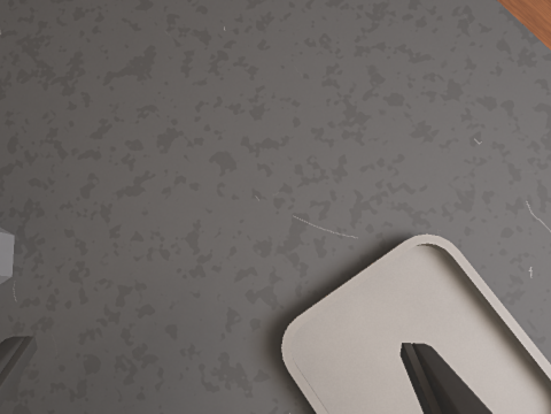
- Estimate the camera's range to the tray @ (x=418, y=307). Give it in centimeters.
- about 23.5 cm
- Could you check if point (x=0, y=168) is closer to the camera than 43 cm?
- yes
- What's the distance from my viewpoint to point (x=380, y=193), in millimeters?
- about 250 mm
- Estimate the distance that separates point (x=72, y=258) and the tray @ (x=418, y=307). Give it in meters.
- about 0.179 m
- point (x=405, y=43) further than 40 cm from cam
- no
